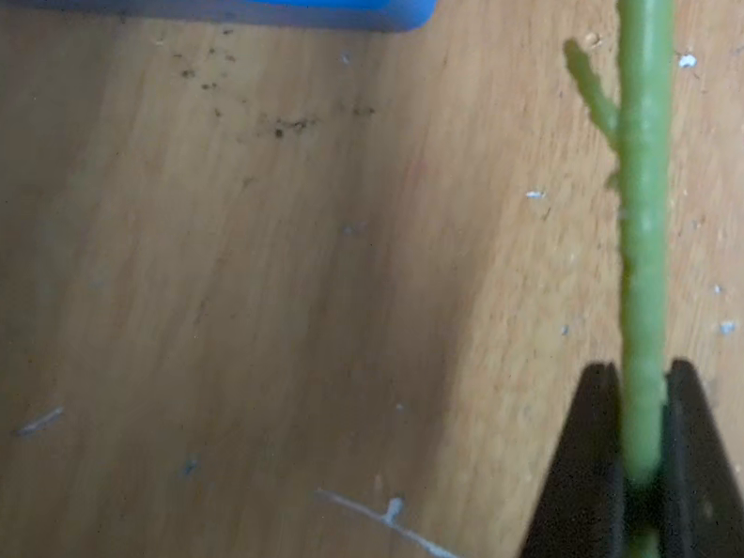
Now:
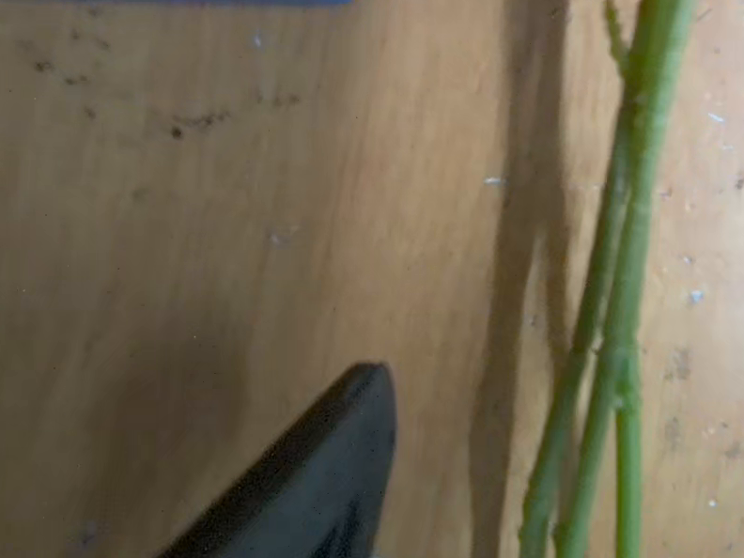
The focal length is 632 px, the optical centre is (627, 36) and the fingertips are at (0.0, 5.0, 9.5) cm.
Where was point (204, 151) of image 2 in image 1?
[298, 150]
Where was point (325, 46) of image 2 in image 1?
[396, 66]
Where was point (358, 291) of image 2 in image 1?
[412, 284]
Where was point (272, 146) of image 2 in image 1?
[351, 149]
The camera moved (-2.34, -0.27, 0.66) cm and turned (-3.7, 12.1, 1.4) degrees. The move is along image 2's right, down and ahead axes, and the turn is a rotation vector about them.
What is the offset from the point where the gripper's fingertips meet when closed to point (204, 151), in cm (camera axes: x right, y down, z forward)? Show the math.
Match in image 1: (298, 150)
Lens distortion: small
With the camera's turn undone = (298, 150) rotated by (3.7, -12.1, -1.4) degrees = (112, 133)
Shift in x = 112 - 204 = -92 px
Pixels from centre = 112 - 627 = -515 px
Depth = (focal length * move right - pixels from centre * move ahead) / shift = (632 * (-2.34) - (-515) * 0.66) / (-92) = (-1478.88 - (-339.9)) / (-92) = -1138.98 / (-92) = 12.4 cm
Right of the camera ≈ -8.3 cm
Down from the camera ≈ 2.1 cm
From the fingertips = (right, down, depth) - fingertips = (-8.3, 2.1, 12.4) - (0.0, 5.0, 9.5) = (-8.3, -2.9, 2.9) cm
Would closing now pinch that exact spot? no
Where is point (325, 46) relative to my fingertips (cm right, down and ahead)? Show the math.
Match in image 1: (396, 66)
Lens distortion: small
With the camera's turn undone = (396, 66) rotated by (3.7, -12.1, -1.4) degrees = (230, 34)
Shift in x = 230 - 325 = -95 px
Pixels from centre = 230 - 627 = -397 px
Depth = (focal length * move right - pixels from centre * move ahead) / shift = (632 * (-2.34) - (-397) * 0.66) / (-95) = (-1478.88 - (-262.02)) / (-95) = -1216.86 / (-95) = 12.8 cm
Right of the camera = (x - centre x) * depth / focal length = (325 - 627) * 12.8 / 632 = -6.1 cm
Down from the camera = (y - centre y) * depth / focal length = (46 - 36) * 12.8 / 632 = 0.2 cm
From the fingertips = (right, down, depth) - fingertips = (-6.1, 0.2, 12.8) - (0.0, 5.0, 9.5) = (-6.1, -4.8, 3.3) cm
Would closing now pinch that exact spot? no
